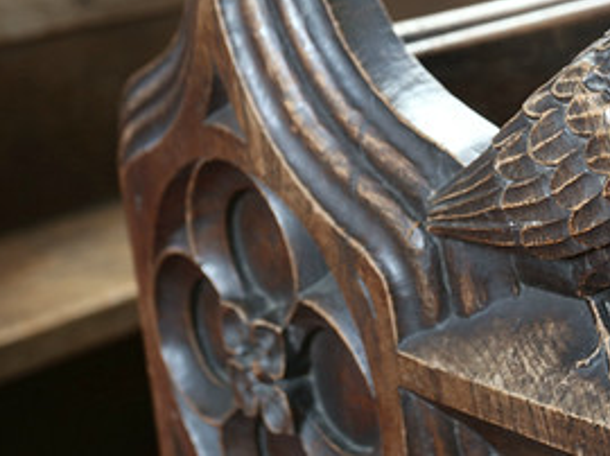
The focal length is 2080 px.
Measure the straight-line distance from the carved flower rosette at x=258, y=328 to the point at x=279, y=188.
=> Approximately 0.081m.
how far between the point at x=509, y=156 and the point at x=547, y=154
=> Approximately 0.023m.
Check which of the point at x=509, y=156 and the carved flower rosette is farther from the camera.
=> The carved flower rosette.
